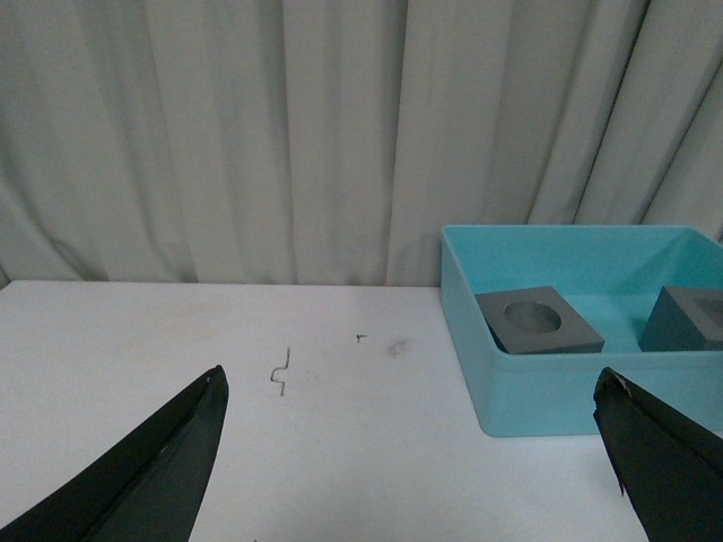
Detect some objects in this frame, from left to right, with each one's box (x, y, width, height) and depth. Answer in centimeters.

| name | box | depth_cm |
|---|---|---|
| gray curtain | [0, 0, 723, 286] | 48.4 |
| dark gray foam block | [476, 287, 128, 66] | 42.4 |
| dark gray foam block | [638, 286, 85, 65] | 42.7 |

